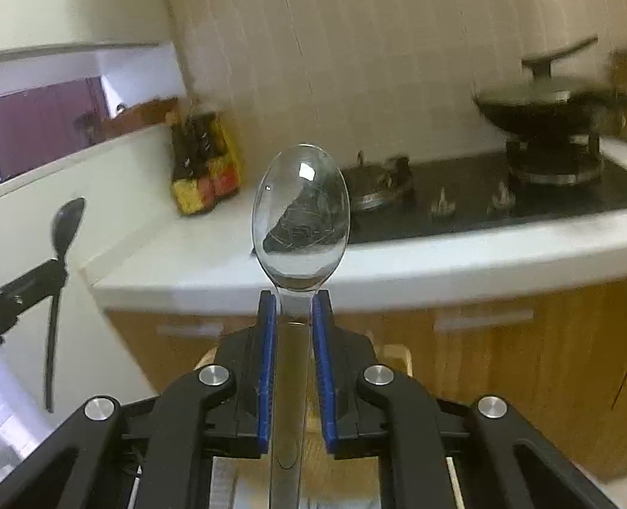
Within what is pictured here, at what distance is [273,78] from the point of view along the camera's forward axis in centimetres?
94.5

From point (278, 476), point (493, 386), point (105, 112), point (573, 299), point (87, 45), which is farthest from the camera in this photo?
point (105, 112)

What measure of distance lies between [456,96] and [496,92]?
27.1 centimetres

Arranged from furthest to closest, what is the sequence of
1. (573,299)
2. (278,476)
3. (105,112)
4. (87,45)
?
(105,112) → (87,45) → (573,299) → (278,476)

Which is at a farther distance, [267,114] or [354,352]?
[267,114]

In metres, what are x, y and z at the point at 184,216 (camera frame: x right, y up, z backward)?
(-0.346, 0.099, -0.951)

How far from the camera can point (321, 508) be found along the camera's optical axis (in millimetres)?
304

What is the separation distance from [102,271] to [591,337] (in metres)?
0.903

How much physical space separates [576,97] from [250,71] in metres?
0.840

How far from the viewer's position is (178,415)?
0.217 feet

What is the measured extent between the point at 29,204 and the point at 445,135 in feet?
3.214

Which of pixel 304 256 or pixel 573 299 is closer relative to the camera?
pixel 304 256

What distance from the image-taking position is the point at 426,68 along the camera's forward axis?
83.5 cm

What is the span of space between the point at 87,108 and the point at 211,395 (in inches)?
56.98

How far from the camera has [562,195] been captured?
0.509 m

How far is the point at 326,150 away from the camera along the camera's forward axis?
1.010m

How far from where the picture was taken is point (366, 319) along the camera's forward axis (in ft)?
1.670

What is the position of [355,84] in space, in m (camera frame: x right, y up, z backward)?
(0.116, 0.445, -0.902)

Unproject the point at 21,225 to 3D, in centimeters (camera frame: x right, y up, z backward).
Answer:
(-51.5, 3.6, -50.5)

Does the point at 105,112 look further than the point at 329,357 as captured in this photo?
Yes

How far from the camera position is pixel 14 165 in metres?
1.374

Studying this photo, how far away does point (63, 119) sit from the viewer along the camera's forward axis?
1.170 m

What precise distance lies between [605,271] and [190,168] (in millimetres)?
884
